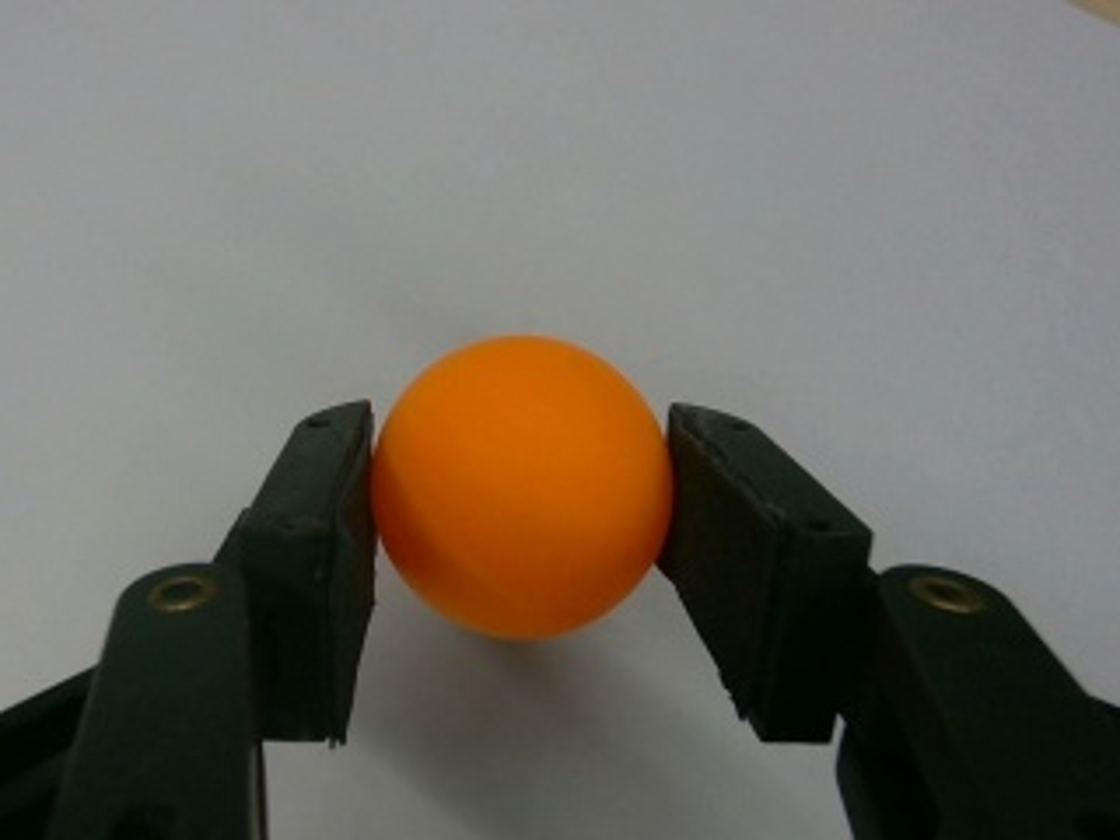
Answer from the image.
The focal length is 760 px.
Question: What gripper opening do I need for the orange ball? Give it in centimetres. No need to be exact.
Answer: Approximately 4 cm

